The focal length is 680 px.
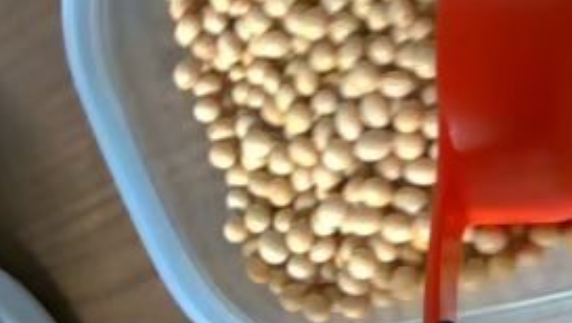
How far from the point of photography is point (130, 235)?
27.0 cm

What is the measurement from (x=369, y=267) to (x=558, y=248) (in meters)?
0.042

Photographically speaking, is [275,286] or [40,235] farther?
[40,235]

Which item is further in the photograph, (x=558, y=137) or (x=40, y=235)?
(x=40, y=235)

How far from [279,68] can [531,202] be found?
6.9 centimetres

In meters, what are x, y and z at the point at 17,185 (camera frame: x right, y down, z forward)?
(-0.103, 0.010, 0.295)

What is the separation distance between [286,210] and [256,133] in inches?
0.75

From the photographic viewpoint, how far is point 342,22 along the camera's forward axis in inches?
5.70

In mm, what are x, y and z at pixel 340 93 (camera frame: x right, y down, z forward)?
(12, -15, 149)

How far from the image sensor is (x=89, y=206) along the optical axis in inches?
10.89

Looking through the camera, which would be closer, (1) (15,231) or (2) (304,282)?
(2) (304,282)

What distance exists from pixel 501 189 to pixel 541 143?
0.033 ft

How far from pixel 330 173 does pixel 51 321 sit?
0.605ft

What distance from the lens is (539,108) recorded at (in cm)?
10.5

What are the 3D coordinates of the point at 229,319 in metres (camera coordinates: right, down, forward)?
(-0.012, 0.035, 0.155)

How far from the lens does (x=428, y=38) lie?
0.137 metres

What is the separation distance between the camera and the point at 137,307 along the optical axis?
0.910 feet

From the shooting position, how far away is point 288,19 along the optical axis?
151mm

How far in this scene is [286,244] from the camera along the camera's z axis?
159 millimetres

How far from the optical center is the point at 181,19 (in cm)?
16.3

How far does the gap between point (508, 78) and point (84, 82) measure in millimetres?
93

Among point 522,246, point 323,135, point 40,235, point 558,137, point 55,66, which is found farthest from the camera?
point 40,235

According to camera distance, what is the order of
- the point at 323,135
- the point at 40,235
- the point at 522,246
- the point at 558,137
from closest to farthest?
the point at 558,137
the point at 522,246
the point at 323,135
the point at 40,235
